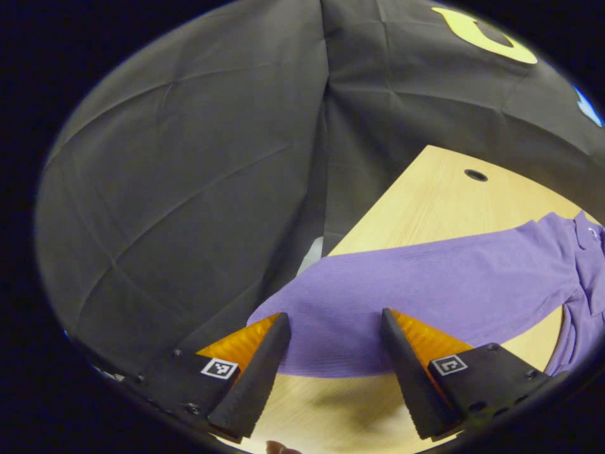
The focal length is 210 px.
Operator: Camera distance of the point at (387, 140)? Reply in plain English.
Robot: In this image, the depth of the point at (387, 140) is roughly 61.9 centimetres.
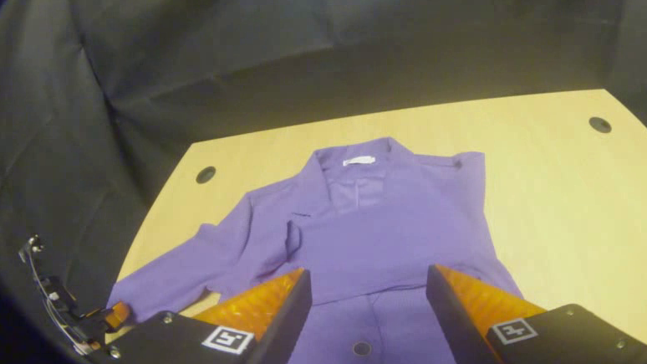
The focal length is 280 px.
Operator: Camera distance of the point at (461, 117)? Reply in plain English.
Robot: In this image, the depth of the point at (461, 117) is roughly 47.6 centimetres.
